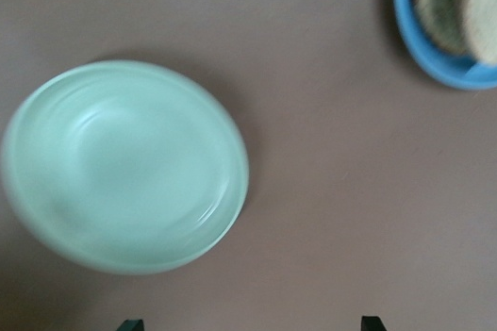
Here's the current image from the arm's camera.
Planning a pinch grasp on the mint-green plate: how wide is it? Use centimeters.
21.7
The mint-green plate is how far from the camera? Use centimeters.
33.2
